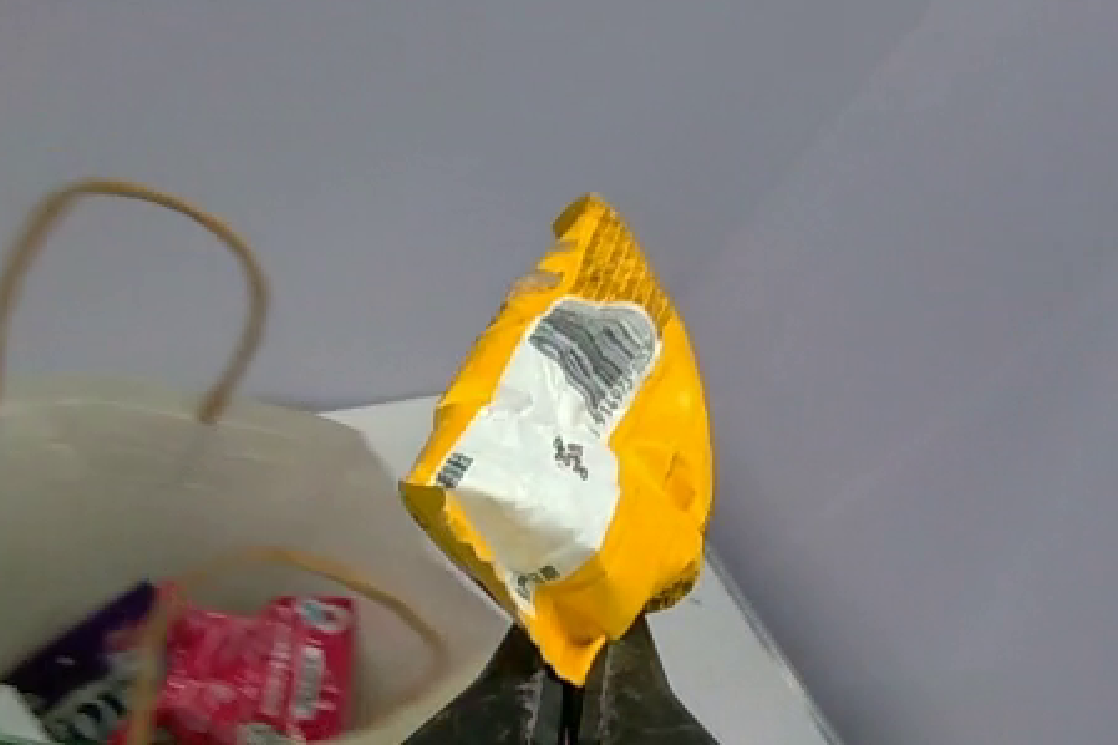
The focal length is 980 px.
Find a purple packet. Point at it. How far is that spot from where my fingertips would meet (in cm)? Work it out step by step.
Where the fingertips would meet: at (590, 630), depth ≈ 14.9 cm
Purple packet: at (73, 683), depth ≈ 44.4 cm
Ahead = object depth - fingertip depth = 44.4 - 14.9 = 29.5 cm
Right of the fingertips ≈ -24.8 cm
Down from the fingertips ≈ 5.8 cm
Straight-line distance = √(ahead² + right² + down²) = √(29.5² + (-24.8)² + 5.8²) = 39.0 cm
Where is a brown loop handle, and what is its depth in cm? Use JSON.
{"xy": [6, 292], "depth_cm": 48.2}
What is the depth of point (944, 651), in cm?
78.6
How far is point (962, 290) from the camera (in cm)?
71.7
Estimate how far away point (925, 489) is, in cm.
76.9
